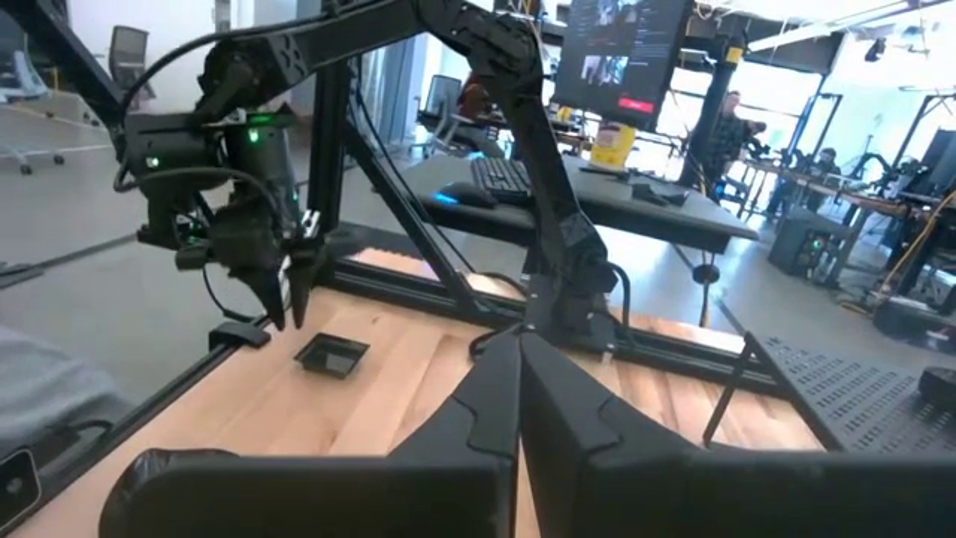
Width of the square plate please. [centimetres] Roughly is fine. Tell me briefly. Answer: Approximately 6 cm.
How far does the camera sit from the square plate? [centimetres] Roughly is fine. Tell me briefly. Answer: 52 cm.
